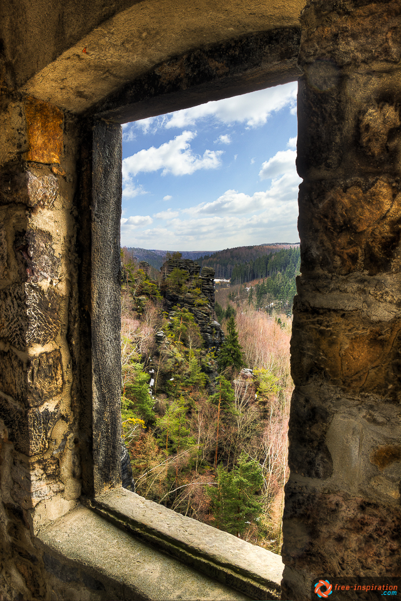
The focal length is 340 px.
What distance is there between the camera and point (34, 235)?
118 centimetres

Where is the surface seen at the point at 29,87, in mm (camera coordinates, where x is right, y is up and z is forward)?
(-553, 691, 1116)

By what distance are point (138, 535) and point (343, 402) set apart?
96cm

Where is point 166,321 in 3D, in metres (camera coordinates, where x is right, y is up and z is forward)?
(-1.05, -0.65, 10.63)

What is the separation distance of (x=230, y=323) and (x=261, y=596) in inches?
212

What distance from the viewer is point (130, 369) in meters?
8.48

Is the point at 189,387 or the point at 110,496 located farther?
the point at 189,387

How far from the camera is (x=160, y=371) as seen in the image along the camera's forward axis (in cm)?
987

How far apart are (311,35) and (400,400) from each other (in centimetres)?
63

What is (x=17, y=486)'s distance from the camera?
1.25 meters

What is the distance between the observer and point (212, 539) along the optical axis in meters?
1.10

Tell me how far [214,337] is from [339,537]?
32.7 feet

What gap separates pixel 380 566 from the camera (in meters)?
0.56

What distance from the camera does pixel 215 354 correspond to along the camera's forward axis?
10.4 m

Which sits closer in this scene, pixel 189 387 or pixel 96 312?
pixel 96 312

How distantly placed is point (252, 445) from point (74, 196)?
306 inches

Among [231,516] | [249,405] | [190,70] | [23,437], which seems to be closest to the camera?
[190,70]

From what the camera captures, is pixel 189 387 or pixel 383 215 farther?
pixel 189 387

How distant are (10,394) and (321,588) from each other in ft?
3.69

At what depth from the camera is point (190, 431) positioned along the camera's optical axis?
764cm

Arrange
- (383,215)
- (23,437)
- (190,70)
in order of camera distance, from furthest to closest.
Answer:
(23,437), (190,70), (383,215)

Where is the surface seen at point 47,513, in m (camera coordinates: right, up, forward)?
(-0.55, -0.77, 1.25)

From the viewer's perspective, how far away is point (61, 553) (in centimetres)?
112
